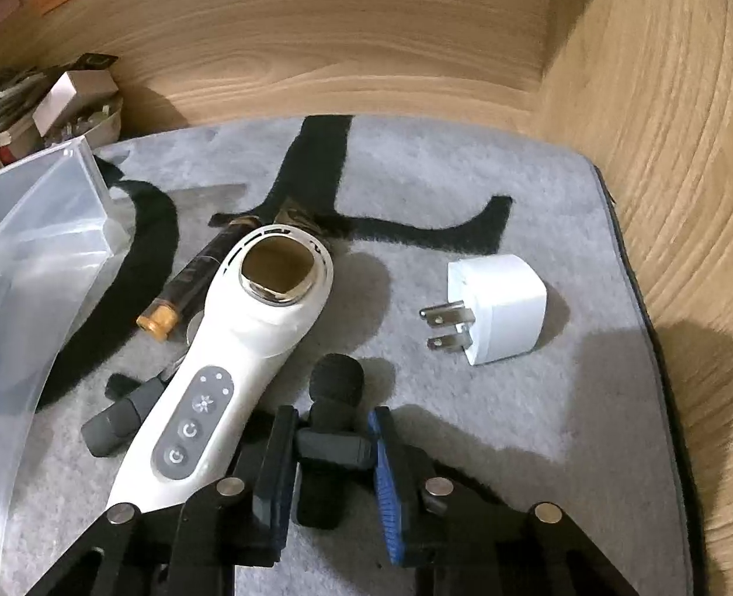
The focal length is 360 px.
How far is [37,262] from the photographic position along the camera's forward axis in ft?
0.584

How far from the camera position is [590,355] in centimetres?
14.0

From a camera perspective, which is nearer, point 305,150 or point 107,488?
point 107,488

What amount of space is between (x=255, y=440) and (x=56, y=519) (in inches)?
3.88

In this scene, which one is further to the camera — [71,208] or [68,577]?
[71,208]

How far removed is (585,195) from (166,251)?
248mm

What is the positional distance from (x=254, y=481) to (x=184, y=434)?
4.0 centimetres

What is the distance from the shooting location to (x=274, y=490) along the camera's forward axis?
0.234ft

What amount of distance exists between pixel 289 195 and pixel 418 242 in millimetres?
84

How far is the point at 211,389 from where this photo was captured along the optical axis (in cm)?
11.1

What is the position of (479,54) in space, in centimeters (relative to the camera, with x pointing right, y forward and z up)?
(10.7, 26.1, 22.2)

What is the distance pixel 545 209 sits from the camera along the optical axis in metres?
0.197

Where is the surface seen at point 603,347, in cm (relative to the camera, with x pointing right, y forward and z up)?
(11.2, 14.2, -2.0)

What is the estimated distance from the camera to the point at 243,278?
0.400 ft

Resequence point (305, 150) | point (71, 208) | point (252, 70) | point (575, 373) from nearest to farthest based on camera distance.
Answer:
point (575, 373)
point (71, 208)
point (305, 150)
point (252, 70)

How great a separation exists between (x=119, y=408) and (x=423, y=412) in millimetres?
118

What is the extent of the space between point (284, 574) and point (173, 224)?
0.195 metres

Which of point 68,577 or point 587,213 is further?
point 587,213

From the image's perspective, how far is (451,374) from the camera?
137 millimetres

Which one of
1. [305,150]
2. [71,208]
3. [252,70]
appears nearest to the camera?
[71,208]

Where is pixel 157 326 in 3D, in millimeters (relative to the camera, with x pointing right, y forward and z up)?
(-91, 139, -11)

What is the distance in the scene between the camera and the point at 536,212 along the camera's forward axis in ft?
0.648

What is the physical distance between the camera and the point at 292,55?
27.7cm
